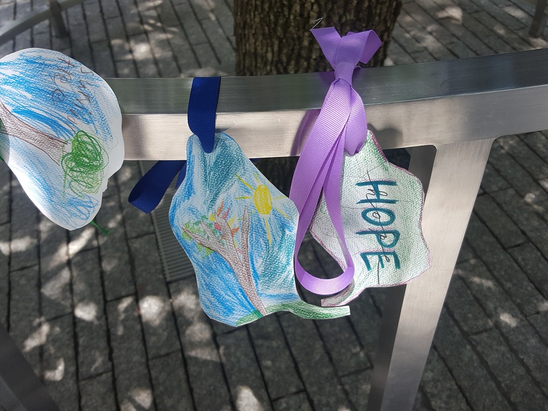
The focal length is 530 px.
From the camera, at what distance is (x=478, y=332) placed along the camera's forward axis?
2.47m

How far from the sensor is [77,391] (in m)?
2.28

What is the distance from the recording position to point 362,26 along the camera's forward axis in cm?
218

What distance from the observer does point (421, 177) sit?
1002 millimetres

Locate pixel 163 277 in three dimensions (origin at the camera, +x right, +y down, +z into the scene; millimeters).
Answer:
(-563, 368, 2694)

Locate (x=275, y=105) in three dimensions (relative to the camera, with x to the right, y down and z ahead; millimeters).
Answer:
(3, -152, 808)

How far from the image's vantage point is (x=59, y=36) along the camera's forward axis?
13.8 feet

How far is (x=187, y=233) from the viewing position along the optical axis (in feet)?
3.04

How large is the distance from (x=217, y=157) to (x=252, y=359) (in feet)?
5.62

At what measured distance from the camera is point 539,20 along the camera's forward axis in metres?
3.98

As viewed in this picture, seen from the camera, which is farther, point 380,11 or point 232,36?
point 232,36

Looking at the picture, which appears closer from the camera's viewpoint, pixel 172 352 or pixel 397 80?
pixel 397 80

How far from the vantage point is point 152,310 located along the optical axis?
256cm

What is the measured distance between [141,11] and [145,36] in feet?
1.44

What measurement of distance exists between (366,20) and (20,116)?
5.45ft

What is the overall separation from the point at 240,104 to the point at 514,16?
4.27 m

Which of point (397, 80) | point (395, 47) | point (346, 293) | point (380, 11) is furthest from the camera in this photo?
point (395, 47)

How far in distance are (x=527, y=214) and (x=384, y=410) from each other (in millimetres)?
1795

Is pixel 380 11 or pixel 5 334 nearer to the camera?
pixel 5 334

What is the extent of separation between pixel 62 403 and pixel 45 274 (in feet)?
2.40

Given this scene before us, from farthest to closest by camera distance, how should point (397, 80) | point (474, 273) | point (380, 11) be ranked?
1. point (474, 273)
2. point (380, 11)
3. point (397, 80)

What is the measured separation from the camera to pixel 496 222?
2910mm

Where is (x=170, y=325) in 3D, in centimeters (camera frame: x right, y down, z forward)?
(-49, 57, 250)
